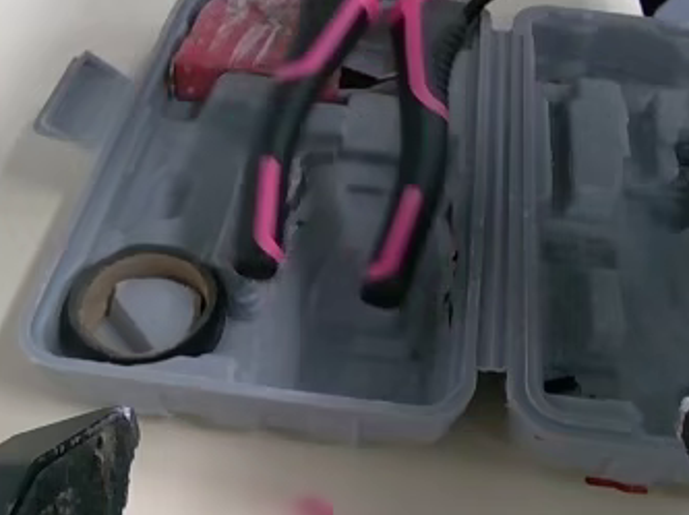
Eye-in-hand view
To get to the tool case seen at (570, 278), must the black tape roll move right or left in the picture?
right

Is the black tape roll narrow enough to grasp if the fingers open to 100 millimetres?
yep

